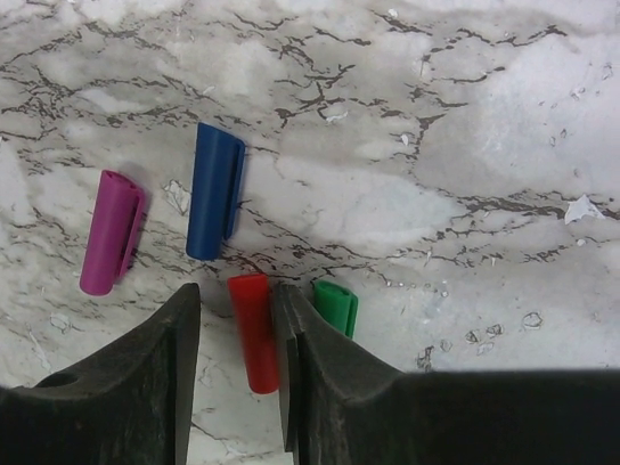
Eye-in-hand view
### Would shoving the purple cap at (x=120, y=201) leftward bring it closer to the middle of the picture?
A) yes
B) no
B) no

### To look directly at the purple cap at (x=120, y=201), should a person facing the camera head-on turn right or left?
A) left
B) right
B) right

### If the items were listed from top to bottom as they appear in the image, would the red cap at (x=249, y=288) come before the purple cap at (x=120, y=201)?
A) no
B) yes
A) no

